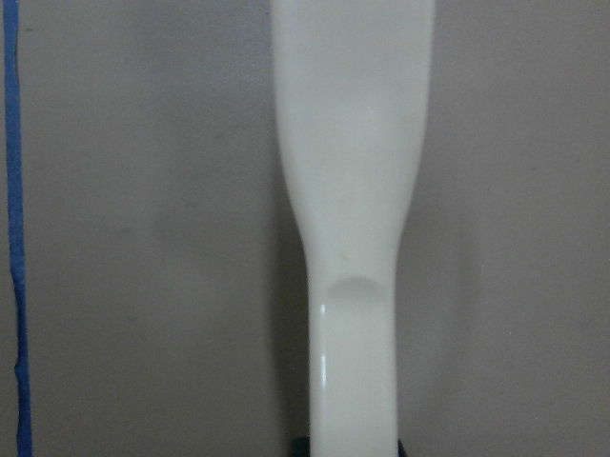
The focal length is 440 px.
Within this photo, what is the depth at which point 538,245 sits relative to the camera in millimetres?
297

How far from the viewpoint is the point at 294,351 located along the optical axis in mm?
293

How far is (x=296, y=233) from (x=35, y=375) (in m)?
0.19

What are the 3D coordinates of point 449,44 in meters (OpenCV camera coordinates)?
(0.095, -0.121, 0.292)

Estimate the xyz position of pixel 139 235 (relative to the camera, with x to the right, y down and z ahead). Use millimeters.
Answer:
(-109, 6, 288)

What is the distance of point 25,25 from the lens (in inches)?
11.11

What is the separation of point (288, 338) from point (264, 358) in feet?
0.07

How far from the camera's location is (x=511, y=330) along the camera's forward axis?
29.7cm

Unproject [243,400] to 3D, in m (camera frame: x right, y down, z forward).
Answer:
(-0.042, 0.115, 0.292)

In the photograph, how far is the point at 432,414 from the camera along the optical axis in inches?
11.67

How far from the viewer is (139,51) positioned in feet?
0.94

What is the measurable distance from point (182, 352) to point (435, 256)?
17.9 cm

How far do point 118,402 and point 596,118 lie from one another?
37.1 cm

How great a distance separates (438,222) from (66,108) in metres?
0.26

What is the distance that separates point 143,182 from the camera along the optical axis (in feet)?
0.94

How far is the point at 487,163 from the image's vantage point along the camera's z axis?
295mm

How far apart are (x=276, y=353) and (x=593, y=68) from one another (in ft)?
0.94

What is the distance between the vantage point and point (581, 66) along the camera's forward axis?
29.5 cm
